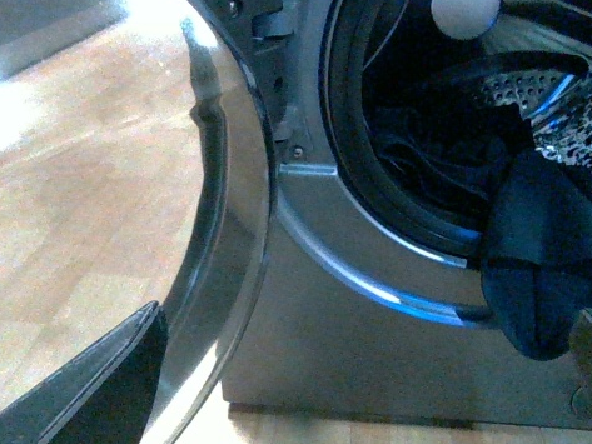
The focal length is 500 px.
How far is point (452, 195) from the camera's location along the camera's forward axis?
516mm

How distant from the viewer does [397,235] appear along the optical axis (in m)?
0.493

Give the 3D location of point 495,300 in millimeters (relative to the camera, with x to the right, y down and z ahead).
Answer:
(183, 73, 450)

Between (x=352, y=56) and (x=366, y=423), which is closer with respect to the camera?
(x=352, y=56)

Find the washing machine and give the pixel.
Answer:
[329, 337]

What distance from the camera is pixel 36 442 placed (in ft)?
0.212

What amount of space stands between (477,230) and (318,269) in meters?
0.171

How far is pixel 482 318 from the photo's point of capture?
0.510 meters

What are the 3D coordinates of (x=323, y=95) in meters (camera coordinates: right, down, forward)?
(0.023, -0.103, 0.409)

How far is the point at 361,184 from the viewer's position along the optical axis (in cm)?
46.9

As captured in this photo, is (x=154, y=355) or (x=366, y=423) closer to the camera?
(x=154, y=355)

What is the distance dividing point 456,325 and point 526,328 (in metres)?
0.094

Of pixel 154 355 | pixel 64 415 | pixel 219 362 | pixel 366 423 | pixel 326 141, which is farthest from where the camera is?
pixel 366 423

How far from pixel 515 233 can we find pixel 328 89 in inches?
8.55

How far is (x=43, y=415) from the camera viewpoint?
69 mm

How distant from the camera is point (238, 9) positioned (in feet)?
0.979

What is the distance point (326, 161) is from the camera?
44.8 centimetres

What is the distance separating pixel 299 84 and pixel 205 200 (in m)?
0.120
